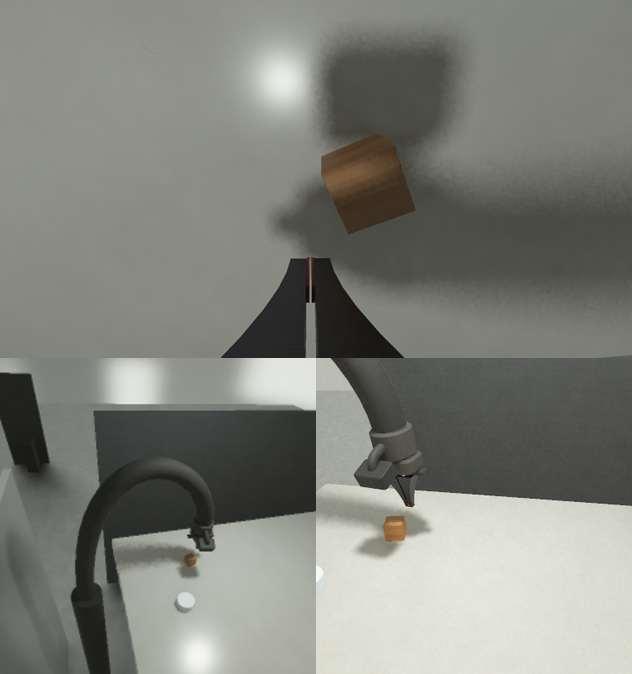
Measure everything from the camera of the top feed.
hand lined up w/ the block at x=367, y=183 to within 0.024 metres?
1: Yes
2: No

2: No

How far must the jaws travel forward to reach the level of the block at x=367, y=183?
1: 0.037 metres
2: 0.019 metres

2: 0.019 metres

